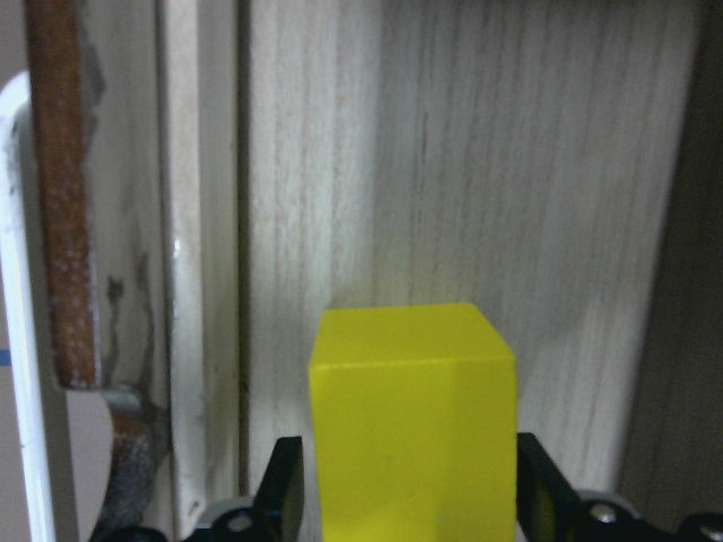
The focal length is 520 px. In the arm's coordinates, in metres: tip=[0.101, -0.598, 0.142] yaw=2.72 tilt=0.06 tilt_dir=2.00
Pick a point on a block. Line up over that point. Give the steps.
Block: at (412, 419)
Where the gripper would land: (405, 460)
Gap right in the picture ≈ -0.002 m
Gap up in the picture ≈ 0.028 m
Picture right, in the arm's axes = (cos(yaw), sin(yaw)) = (cos(2.72), sin(2.72)) = (-0.912, 0.409)
Picture up, in the arm's axes = (-sin(yaw), cos(yaw)) = (-0.409, -0.912)
Move = gap right × picture right + gap up × picture up = -0.002 × (-0.912, 0.409) + 0.028 × (-0.409, -0.912) = (-0.010, -0.026) m
Target = tip + move = (0.101, -0.598) + (-0.010, -0.026) = (0.091, -0.624) m
Distance to move = √((-0.010)² + (-0.026)²) = 0.028 m
Already lined up (within 0.02 m)? 0.028 ≥ 0.02, so no
